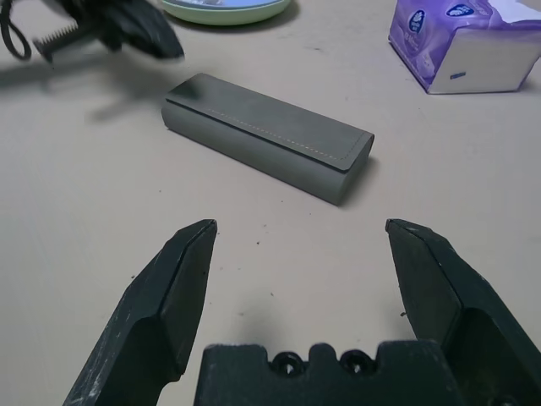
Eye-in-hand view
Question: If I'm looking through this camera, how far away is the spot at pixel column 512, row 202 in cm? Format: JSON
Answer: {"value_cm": 22}

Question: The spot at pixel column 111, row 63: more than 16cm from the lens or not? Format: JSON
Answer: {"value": true}

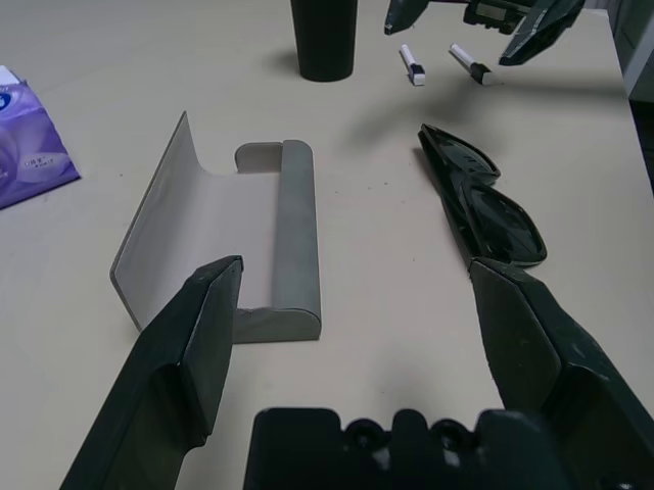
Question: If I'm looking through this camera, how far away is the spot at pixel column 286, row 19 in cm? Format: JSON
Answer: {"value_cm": 62}

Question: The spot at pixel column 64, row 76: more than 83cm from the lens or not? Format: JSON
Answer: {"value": false}

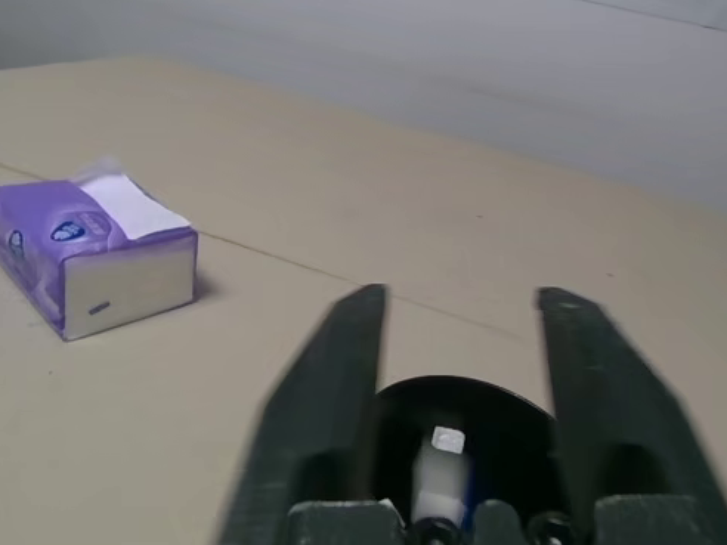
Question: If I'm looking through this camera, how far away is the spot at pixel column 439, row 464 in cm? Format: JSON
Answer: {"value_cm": 22}

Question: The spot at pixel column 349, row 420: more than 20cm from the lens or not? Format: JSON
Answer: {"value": false}

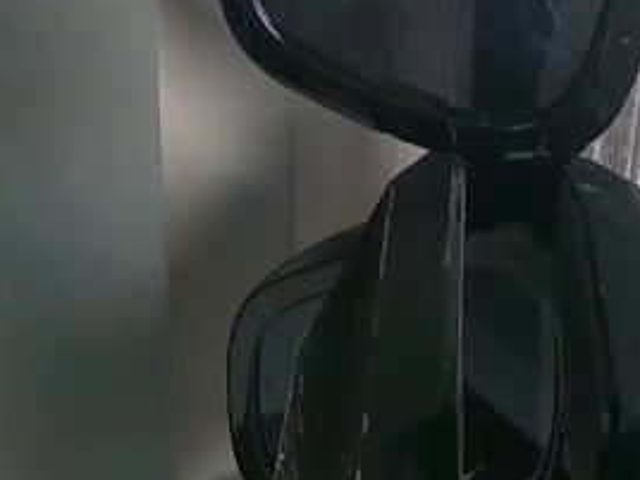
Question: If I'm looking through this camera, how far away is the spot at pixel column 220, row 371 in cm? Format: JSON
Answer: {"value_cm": 18}

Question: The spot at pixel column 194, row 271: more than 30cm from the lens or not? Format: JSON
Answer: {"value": false}

